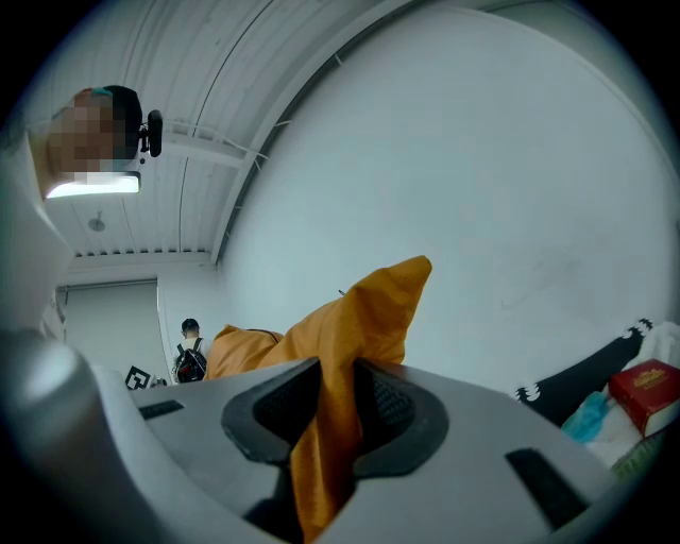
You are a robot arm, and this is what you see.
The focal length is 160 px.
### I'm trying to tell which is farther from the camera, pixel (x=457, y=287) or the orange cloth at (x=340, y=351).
pixel (x=457, y=287)

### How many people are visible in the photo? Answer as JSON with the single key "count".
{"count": 2}

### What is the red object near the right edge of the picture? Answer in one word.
Box

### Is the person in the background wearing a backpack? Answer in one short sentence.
Yes, the person in the background is wearing a backpack.

